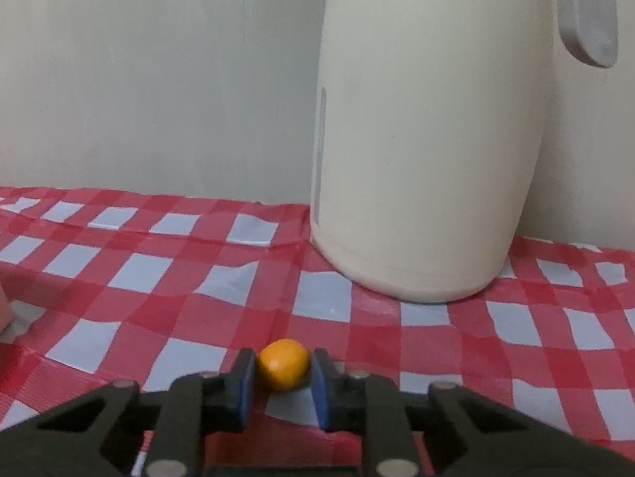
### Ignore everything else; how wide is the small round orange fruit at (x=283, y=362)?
0.9 in

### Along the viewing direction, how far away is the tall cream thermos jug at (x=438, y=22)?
5.0 in

